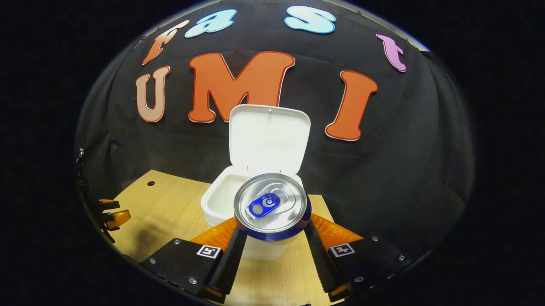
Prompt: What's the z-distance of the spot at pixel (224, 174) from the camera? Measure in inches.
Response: 12.5

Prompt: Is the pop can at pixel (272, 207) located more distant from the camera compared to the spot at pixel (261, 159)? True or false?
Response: False.

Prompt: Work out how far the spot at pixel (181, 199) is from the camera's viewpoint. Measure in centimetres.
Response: 49.8

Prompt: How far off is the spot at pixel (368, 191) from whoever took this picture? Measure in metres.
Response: 0.536

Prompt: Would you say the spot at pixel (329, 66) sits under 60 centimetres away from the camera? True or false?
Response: True.

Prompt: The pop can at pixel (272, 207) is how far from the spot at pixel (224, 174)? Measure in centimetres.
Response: 26.0

